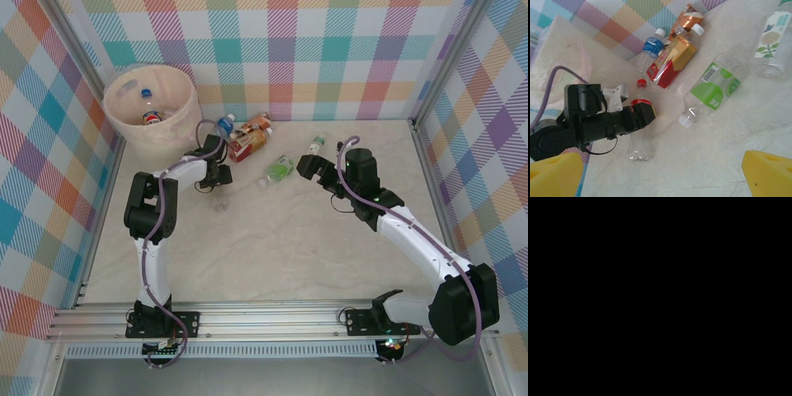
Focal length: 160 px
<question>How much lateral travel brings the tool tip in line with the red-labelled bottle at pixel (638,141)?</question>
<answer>0.059 m to the left, more or less.</answer>
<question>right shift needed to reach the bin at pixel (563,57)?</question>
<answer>No</answer>
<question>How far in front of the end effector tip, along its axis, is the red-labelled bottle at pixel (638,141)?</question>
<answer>Around 0.275 m forward.</answer>
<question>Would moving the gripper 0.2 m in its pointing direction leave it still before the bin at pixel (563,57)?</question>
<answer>Yes</answer>
